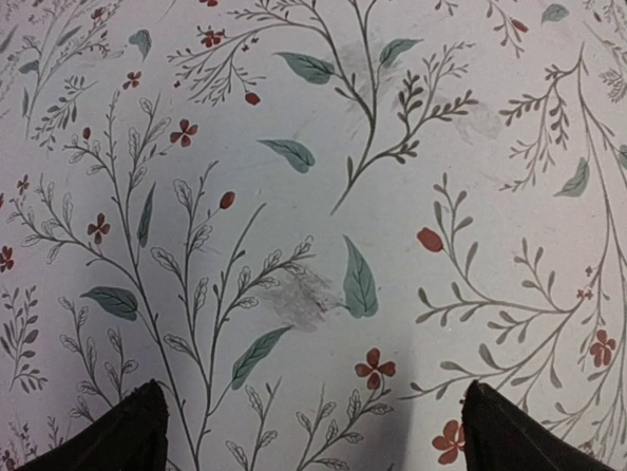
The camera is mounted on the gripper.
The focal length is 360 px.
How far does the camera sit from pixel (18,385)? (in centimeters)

14.4 centimeters

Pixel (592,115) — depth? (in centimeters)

13.7 centimeters

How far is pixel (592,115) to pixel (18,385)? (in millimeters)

340 millimeters

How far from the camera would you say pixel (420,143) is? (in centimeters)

14.4 centimeters

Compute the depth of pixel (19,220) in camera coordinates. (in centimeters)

16.2 centimeters

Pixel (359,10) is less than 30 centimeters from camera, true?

yes

